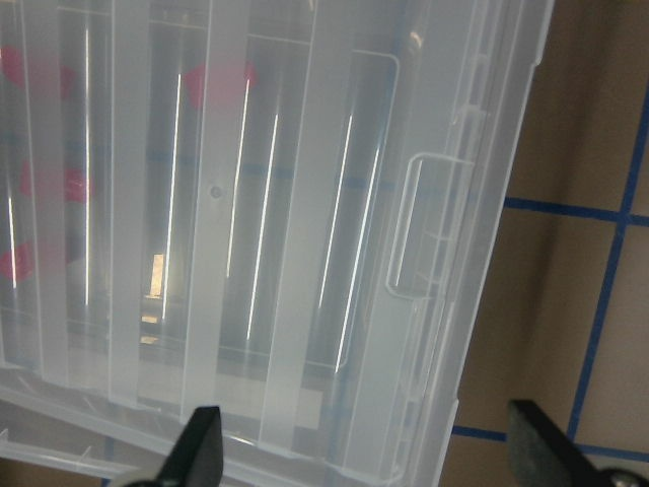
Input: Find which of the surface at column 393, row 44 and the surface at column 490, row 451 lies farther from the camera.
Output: surface at column 490, row 451
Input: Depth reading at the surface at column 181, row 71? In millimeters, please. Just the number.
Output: 426
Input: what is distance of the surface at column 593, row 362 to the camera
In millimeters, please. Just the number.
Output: 468
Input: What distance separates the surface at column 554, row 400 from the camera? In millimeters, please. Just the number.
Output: 476
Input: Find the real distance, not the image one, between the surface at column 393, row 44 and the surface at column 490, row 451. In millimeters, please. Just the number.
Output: 418
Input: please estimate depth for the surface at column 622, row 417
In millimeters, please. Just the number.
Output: 475
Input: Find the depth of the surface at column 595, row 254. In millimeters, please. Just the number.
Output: 452
